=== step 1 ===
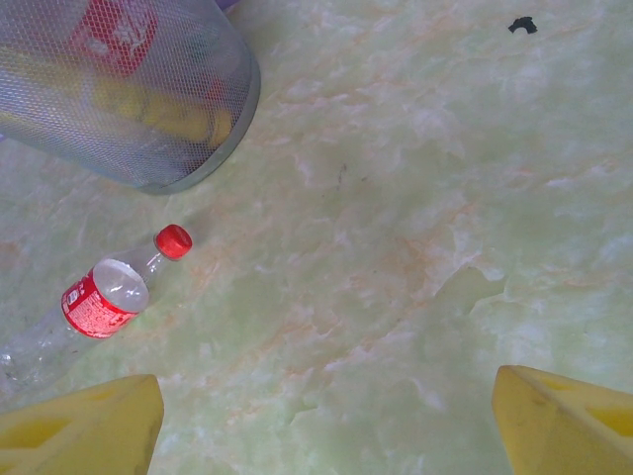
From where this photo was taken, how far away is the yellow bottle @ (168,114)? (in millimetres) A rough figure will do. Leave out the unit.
336
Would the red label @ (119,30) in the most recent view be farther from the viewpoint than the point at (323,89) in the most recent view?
nope
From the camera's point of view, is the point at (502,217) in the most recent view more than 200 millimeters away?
yep
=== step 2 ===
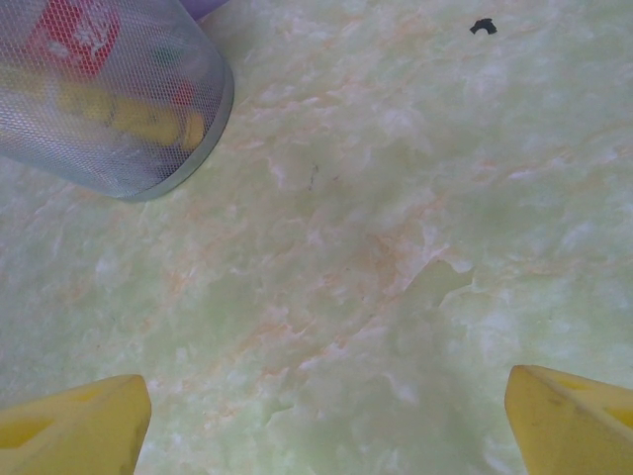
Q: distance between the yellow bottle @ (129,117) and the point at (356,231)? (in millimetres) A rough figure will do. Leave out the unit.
219
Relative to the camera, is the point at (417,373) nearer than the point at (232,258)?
yep
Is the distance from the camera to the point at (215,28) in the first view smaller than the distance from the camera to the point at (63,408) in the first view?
nope
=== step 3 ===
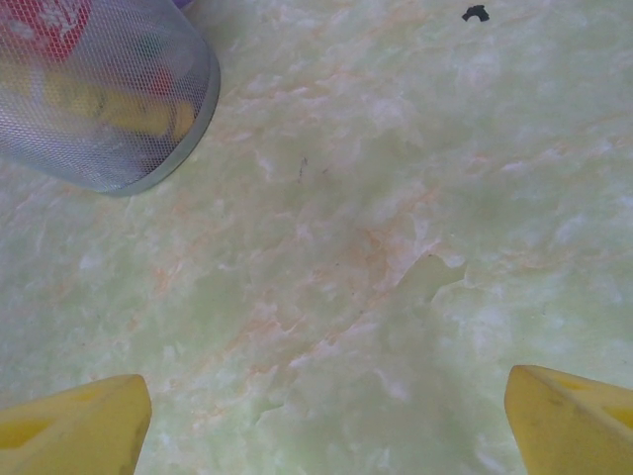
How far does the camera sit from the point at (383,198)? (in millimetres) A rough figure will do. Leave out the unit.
295
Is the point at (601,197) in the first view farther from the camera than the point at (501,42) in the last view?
nope
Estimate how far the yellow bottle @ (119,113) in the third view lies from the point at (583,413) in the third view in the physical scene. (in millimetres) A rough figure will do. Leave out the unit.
362
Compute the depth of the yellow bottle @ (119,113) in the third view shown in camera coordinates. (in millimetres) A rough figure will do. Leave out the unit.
324
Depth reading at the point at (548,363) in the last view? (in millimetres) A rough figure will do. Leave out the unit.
222
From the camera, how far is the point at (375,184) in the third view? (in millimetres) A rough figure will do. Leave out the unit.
301
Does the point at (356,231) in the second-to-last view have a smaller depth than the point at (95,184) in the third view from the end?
yep
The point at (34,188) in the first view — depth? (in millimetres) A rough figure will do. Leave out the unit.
563
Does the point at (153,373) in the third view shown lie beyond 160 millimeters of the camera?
yep
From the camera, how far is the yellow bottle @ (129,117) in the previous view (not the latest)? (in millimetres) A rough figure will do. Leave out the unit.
330
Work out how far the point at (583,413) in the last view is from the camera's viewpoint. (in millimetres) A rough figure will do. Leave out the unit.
67
